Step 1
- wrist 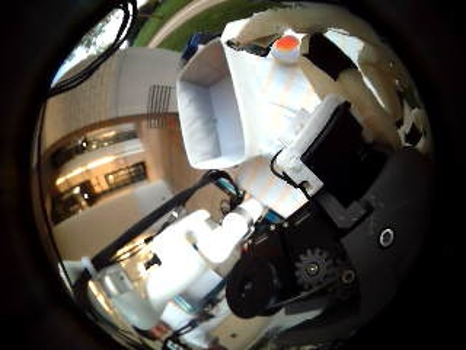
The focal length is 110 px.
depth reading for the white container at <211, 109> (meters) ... 0.42
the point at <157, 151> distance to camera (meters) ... 3.39
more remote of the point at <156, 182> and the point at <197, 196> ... point at <156, 182>
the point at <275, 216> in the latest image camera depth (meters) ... 0.47
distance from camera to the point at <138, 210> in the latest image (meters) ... 2.71
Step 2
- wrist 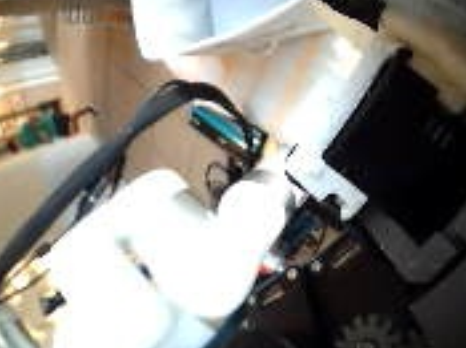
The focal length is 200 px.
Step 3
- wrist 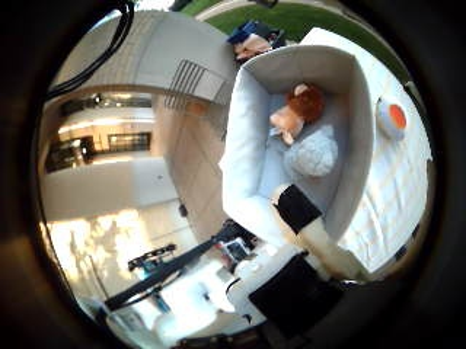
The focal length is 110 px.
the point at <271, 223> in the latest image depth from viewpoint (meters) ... 0.22
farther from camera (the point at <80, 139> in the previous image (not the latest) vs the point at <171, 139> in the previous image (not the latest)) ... point at <80, 139> in the previous image (not the latest)
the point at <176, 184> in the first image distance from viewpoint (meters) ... 3.03
